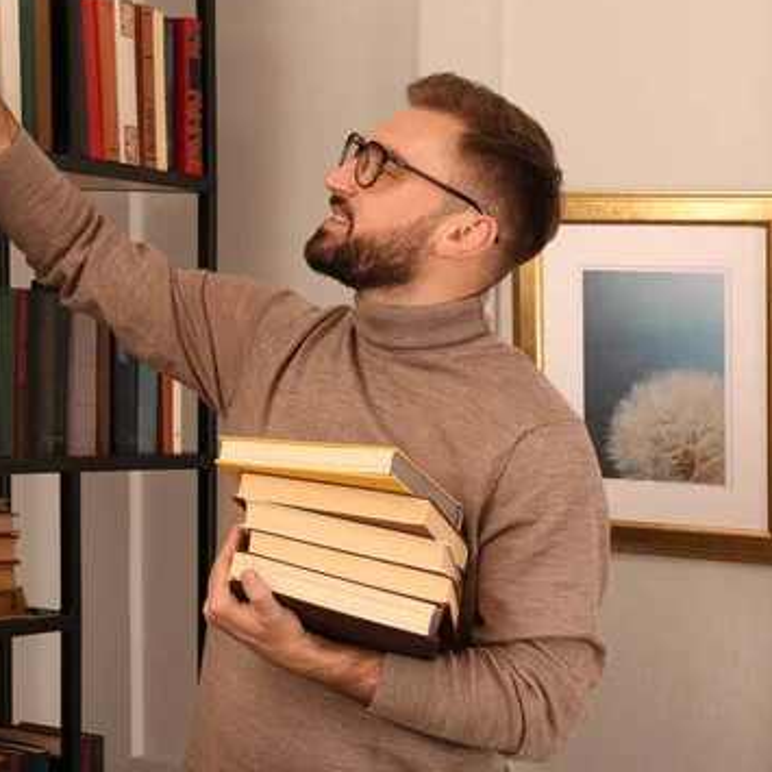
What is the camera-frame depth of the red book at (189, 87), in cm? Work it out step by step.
Edges: (187, 17), (187, 175)
Actual size parallel to the image plane ≈ 27.2 cm
Apparent size = 175 - 17 = 158 px
Focal length ≈ 1760 px
Depth = focal length × actual size / apparent size = 1760 × 27.2 / 158 = 303.0 cm
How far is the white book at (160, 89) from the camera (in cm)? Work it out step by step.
Edges: (157, 9), (162, 170)
Actual size parallel to the image plane ≈ 27.3 cm
Apparent size = √((162 - 157)² + (170 - 9)²) = 161 px
Depth = focal length × actual size / apparent size = 1760 × 27.3 / 161 = 298.4 cm
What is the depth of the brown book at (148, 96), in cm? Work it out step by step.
Edges: (147, 6), (147, 167)
Actual size parallel to the image plane ≈ 27.0 cm
Apparent size = 167 - 6 = 161 px
Depth = focal length × actual size / apparent size = 1760 × 27.0 / 161 = 295.2 cm
